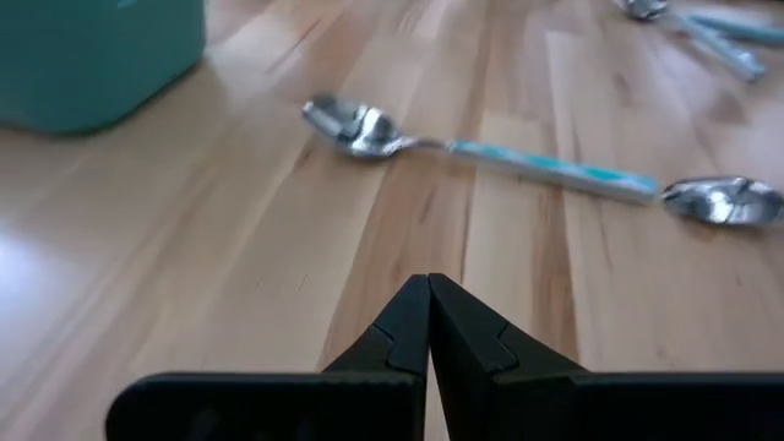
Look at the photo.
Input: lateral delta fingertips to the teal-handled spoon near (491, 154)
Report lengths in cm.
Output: right by 4
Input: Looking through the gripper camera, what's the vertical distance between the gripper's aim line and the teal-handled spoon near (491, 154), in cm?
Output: up by 2
